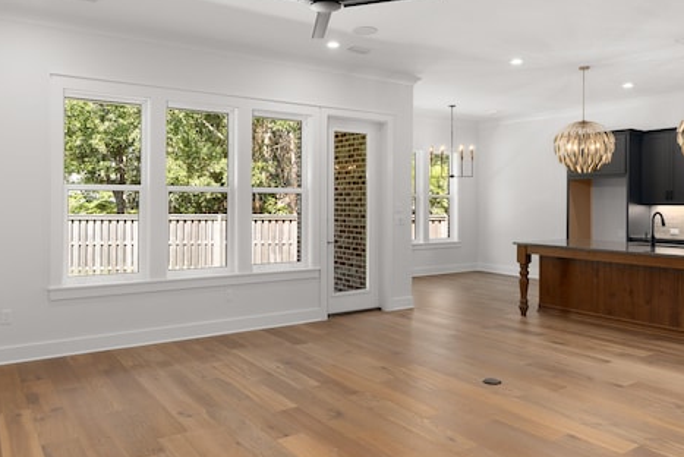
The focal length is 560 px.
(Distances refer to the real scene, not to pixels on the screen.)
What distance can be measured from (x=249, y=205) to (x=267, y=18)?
1.93 meters

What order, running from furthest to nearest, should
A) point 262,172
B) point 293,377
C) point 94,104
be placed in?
point 262,172 → point 94,104 → point 293,377

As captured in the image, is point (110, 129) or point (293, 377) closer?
point (293, 377)

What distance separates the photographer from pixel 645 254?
5.38 m

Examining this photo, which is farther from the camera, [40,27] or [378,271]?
[378,271]

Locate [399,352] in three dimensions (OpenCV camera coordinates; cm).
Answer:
(50, 108, 500)

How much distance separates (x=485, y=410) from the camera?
3622 millimetres

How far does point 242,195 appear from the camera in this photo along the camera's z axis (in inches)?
227

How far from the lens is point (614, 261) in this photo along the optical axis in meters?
5.69

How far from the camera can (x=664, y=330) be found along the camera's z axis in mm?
5577

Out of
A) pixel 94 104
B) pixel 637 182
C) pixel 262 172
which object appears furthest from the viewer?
pixel 637 182

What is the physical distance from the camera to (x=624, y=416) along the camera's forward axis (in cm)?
353

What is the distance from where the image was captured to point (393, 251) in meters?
6.83

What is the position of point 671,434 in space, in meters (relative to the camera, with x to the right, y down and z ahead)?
(1.88, 1.17, 3.27)

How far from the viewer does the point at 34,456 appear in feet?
9.83

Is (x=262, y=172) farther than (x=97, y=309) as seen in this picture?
Yes

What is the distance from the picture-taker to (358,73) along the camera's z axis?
21.3 ft

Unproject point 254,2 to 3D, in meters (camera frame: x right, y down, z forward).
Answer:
(-0.69, -1.77, 4.32)

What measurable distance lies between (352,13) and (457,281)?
5.67 meters

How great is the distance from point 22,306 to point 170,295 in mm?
1211

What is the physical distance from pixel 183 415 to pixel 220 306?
2137 millimetres

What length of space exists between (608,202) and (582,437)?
6.35 m

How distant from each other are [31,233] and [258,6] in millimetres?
2645
